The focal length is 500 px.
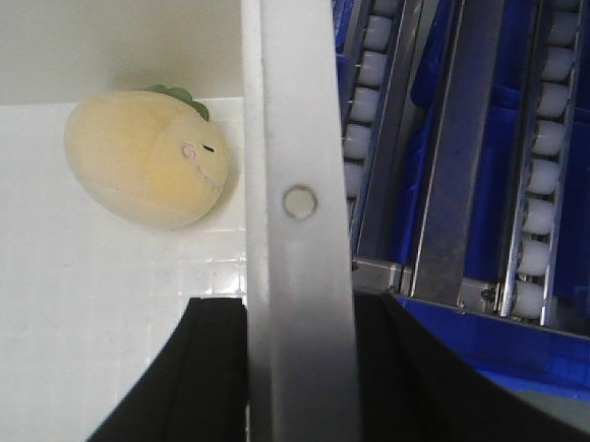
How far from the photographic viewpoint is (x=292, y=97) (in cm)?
9.6

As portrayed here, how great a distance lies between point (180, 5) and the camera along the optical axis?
0.775ft

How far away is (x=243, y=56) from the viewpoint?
100 millimetres

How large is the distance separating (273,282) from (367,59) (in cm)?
41.0

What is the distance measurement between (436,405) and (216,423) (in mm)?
32

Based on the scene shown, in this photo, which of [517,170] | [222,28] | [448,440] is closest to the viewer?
[448,440]

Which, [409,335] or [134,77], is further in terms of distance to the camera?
[134,77]

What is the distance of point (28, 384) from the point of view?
0.301m

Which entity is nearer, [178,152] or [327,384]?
[327,384]

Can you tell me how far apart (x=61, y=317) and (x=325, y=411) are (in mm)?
267

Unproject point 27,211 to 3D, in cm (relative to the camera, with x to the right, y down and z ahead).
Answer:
(-16.8, -0.6, 31.8)

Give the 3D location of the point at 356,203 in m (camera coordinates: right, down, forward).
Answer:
(0.053, -0.015, 0.435)

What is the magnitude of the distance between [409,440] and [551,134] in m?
0.430

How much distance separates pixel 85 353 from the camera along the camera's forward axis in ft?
0.991

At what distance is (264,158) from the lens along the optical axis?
0.094 metres

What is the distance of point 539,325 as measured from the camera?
1.347 feet

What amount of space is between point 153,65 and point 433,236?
235mm

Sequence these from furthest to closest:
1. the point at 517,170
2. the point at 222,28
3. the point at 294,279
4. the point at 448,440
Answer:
the point at 517,170, the point at 222,28, the point at 294,279, the point at 448,440

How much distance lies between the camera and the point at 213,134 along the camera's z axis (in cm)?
28.3

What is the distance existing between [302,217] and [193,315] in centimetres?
3.2

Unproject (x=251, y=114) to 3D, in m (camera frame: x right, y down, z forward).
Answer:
(-0.008, -0.021, 0.098)

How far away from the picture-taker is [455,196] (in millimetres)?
391
